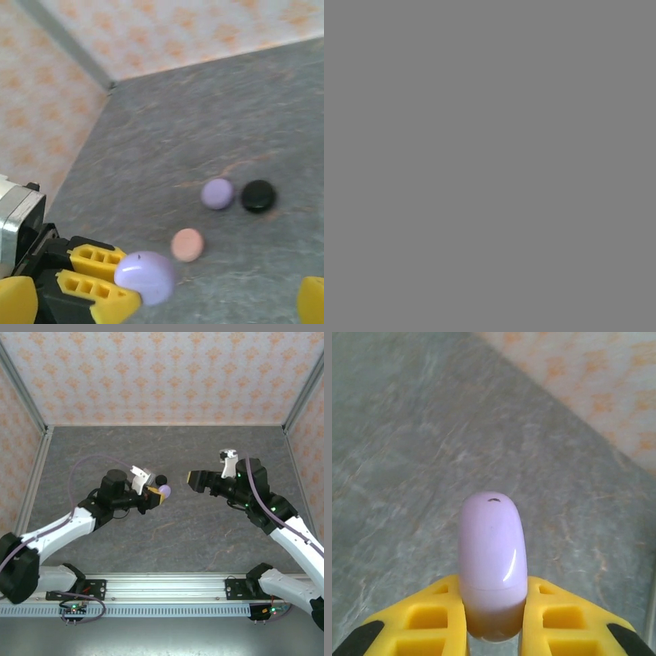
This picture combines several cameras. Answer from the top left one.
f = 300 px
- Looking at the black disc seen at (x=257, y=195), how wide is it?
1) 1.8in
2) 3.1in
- 1)
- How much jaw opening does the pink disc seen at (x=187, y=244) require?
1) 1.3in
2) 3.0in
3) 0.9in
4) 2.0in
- 4)
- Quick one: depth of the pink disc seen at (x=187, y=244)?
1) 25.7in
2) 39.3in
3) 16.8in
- 3)
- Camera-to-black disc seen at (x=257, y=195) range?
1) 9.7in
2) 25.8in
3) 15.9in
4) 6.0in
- 3)
